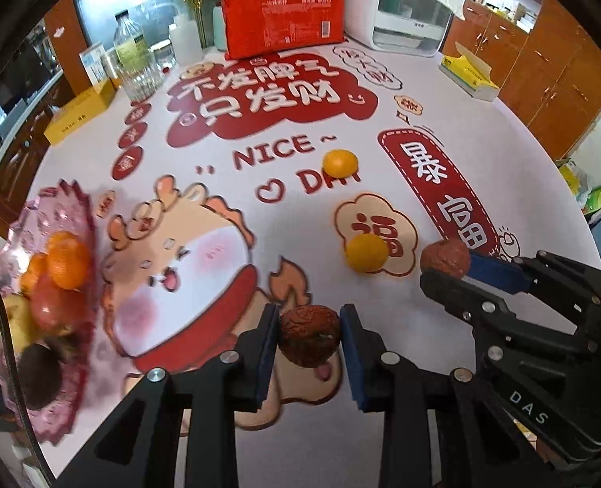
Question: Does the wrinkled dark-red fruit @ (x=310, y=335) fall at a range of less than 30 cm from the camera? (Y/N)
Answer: Y

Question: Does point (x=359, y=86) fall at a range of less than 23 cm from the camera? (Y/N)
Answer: N

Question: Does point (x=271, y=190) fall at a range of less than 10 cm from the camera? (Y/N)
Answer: N

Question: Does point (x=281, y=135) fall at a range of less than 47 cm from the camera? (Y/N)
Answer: Y

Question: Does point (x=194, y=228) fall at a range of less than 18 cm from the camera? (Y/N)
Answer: N

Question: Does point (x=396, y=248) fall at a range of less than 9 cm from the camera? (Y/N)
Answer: N

